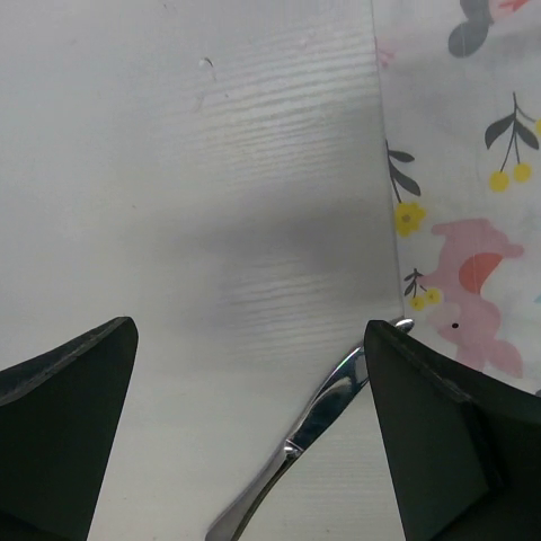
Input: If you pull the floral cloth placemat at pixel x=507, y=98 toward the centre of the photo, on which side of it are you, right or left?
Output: left
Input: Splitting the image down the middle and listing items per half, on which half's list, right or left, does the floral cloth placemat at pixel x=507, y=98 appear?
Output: right
